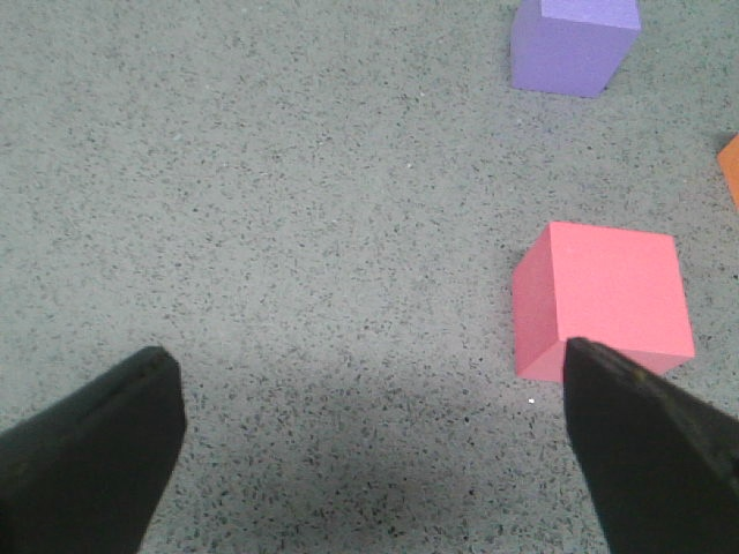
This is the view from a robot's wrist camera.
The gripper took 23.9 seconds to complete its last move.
Operator: Distance of the purple cube at (574, 43) from the lens? Report lengths in cm. Number only.
Robot: 35.5
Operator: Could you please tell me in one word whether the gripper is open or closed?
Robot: Open
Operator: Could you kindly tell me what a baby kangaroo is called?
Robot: A joey
Operator: Estimate the camera's range to the spot at pixel (605, 431). Report lengths in cm. Number only.
Robot: 9.2
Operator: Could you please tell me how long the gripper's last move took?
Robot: The gripper's last move took 23.9 seconds.
Operator: How far does the red-pink cube at (603, 298) lie from the point of view of this shot? Report lengths in cm. Number only.
Robot: 25.2
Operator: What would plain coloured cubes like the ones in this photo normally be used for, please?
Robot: Stacking and building
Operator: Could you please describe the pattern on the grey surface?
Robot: Small dark speckles
